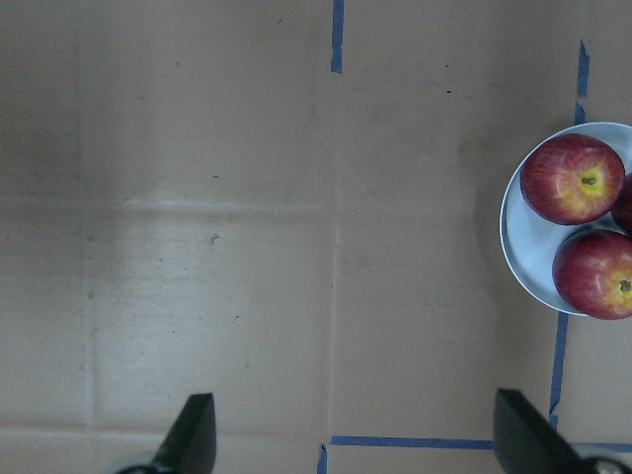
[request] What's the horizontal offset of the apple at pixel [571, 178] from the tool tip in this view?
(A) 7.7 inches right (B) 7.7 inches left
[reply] (A)
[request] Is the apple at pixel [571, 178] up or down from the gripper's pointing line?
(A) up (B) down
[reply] (A)
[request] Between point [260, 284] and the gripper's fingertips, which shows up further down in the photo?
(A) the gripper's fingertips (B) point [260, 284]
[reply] (A)
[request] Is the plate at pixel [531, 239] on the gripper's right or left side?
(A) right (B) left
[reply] (A)
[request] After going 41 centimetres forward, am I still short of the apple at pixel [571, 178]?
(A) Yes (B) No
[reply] (B)
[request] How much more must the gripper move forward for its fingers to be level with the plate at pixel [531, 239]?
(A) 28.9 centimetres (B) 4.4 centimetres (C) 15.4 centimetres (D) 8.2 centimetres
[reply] (A)
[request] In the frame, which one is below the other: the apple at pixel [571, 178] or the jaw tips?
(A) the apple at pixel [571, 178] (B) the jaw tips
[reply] (B)
